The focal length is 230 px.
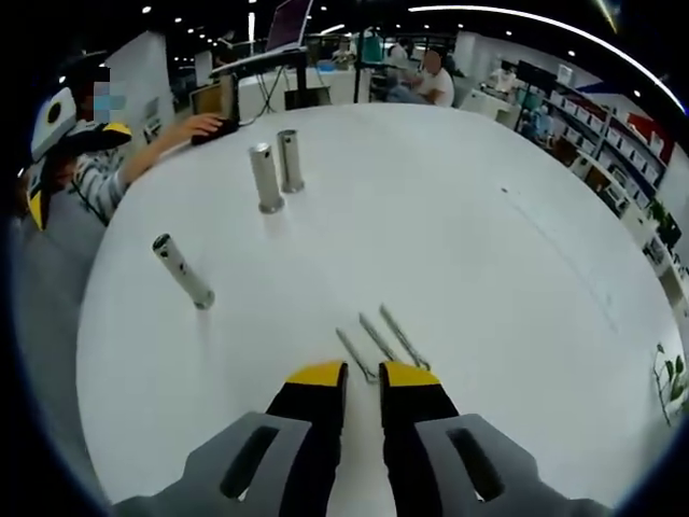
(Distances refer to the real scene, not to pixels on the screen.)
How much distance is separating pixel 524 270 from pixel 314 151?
302mm

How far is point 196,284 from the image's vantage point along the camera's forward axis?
12.5cm

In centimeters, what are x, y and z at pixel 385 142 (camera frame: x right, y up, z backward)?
(4.9, 19.3, -33.0)

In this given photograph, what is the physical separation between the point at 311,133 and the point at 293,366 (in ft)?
1.208

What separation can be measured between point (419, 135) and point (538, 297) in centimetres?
35.4

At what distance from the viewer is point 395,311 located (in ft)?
0.484

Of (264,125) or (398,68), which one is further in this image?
(398,68)

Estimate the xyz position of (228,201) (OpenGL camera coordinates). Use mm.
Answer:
(-139, 66, -216)

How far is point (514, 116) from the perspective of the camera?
2356mm

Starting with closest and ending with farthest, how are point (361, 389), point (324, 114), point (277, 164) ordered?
point (361, 389), point (277, 164), point (324, 114)

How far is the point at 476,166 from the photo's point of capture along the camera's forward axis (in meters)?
0.309

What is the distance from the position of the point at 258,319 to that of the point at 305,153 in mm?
245

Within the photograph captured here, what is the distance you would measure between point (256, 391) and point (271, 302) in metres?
0.061

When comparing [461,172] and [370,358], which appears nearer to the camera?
[370,358]

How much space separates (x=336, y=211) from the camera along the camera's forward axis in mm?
209

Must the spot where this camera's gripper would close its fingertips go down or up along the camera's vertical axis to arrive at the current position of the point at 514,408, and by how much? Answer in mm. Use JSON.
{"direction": "down", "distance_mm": 35}

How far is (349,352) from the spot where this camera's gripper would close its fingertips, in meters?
0.012

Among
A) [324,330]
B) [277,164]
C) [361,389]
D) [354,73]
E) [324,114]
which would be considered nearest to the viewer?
[361,389]

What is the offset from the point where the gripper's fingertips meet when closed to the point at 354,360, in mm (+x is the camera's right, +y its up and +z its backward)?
(-4, 4, 0)

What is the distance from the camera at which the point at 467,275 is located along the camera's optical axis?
16.9 centimetres

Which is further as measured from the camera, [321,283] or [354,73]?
[354,73]

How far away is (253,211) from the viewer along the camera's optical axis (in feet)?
0.675

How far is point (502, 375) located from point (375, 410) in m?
0.089

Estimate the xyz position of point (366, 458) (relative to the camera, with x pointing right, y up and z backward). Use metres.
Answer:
(0.006, -0.105, -0.089)

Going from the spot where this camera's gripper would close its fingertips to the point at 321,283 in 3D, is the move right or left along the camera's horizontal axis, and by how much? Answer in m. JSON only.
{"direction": "left", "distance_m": 0.028}

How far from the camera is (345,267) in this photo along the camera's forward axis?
0.168 metres

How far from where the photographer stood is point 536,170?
0.367 metres
